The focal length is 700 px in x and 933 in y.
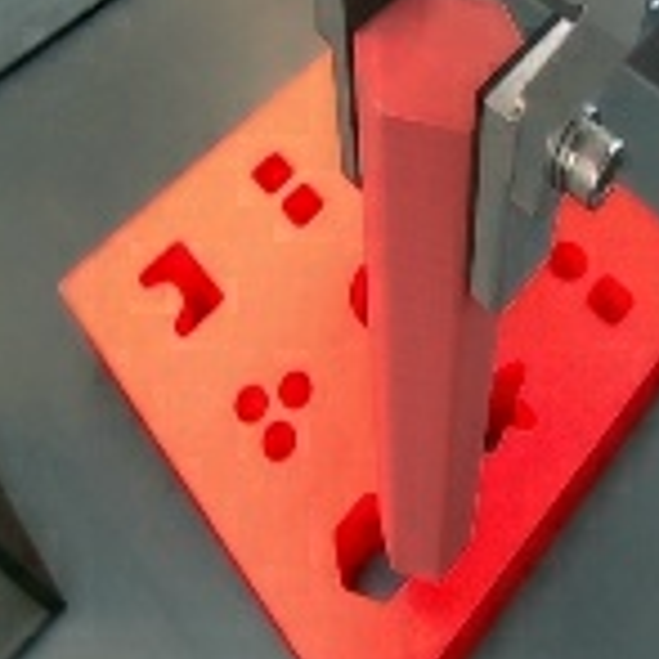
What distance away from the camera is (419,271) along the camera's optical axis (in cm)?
14.1

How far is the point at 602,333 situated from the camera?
1.006 feet

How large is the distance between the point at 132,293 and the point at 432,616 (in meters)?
0.19

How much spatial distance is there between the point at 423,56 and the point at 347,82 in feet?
0.06

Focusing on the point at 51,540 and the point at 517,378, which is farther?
the point at 51,540

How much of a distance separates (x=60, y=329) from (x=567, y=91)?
0.36 m

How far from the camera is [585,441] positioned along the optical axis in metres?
0.29

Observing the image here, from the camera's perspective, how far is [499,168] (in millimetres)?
115

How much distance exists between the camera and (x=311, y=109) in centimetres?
39.2

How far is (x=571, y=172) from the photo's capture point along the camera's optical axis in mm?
109

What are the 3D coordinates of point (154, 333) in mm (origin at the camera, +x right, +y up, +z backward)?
(-81, -2, -340)

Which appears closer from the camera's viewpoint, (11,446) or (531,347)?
(531,347)

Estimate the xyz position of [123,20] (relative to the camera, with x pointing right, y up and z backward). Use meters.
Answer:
(-0.148, 0.169, -0.528)

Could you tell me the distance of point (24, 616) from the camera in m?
0.34

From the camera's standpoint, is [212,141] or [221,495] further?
[212,141]

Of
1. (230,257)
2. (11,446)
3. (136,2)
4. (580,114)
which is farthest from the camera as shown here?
(136,2)

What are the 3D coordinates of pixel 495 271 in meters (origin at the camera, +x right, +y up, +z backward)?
(0.032, 0.008, -0.130)

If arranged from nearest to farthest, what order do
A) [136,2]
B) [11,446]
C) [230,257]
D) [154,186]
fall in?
[230,257]
[11,446]
[154,186]
[136,2]

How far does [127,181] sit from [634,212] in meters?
0.30

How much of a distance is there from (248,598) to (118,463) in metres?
0.09

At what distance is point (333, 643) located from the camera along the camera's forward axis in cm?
26.6

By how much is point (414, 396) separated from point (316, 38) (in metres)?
0.37

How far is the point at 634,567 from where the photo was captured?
30.8cm
